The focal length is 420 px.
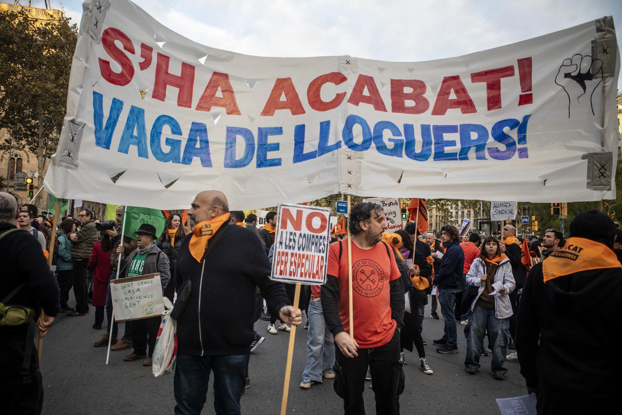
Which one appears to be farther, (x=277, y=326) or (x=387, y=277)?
(x=277, y=326)

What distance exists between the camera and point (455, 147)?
4.09 m

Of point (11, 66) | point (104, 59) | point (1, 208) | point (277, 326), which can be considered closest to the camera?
point (1, 208)

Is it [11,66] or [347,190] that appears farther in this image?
[11,66]

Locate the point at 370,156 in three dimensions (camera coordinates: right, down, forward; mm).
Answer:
(549, -469, 3863)

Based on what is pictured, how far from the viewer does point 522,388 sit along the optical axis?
208 inches

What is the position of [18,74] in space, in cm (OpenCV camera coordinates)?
(-1476, -670, 2103)

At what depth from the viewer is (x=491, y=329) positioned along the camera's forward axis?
5.82 m

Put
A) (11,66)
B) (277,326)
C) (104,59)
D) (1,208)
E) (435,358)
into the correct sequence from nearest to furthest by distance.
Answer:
(1,208) → (104,59) → (435,358) → (277,326) → (11,66)

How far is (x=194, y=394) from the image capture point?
2.81m

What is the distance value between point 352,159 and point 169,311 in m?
1.98

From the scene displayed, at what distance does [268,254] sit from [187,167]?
4.40 m

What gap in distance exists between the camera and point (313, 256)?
9.87 ft

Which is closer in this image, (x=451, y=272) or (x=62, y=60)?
(x=451, y=272)

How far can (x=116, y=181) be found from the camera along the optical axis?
11.2ft

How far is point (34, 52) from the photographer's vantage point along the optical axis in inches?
824

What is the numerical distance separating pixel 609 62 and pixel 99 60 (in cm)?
459

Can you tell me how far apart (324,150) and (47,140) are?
2961cm

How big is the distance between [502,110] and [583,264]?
215cm

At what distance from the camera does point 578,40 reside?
13.3 feet

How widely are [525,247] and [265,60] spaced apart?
26.1 ft

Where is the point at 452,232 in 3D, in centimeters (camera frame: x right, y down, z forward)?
(264, 47, 777)

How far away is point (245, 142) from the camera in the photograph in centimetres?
393
